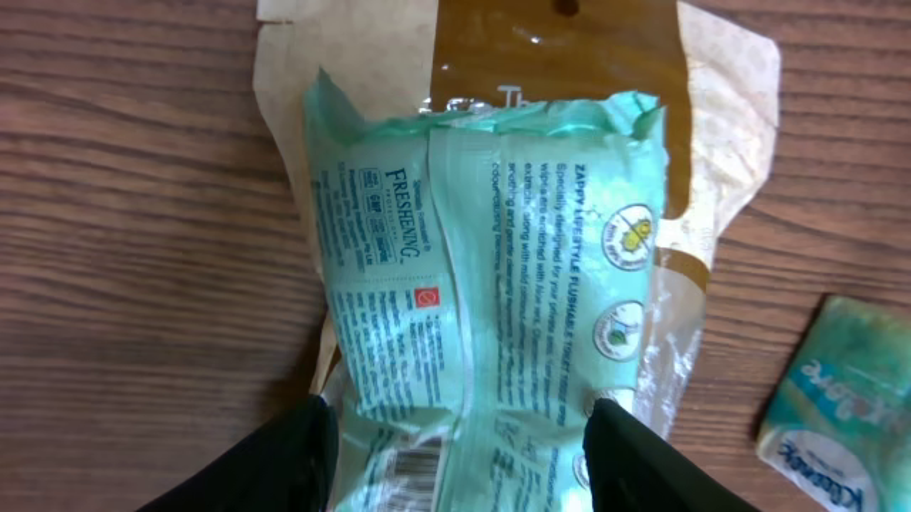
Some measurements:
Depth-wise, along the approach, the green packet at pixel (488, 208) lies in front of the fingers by one centimetre.
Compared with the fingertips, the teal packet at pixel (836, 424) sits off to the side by fourteen centimetres right.
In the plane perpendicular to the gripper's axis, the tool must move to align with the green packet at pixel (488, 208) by one centimetre right and four centimetres up.
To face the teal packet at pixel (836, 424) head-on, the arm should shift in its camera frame down.
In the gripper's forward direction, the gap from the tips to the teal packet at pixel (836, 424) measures five centimetres.
